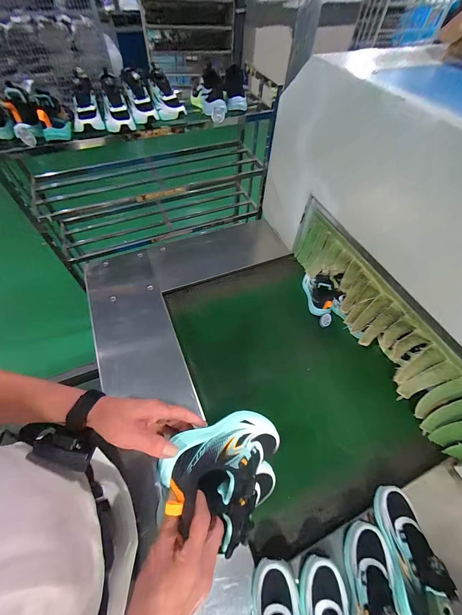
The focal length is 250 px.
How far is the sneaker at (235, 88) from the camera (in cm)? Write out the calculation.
Opposite edges: (232, 64), (237, 112)
Real size parallel to the image plane ~ 17.9 cm
Apparent size = sqrt((237 - 232)**2 + (112 - 64)**2) = 48 px
Depth = focal length * real size / apparent size = 250 * 17.9 / 48 = 93.2 cm
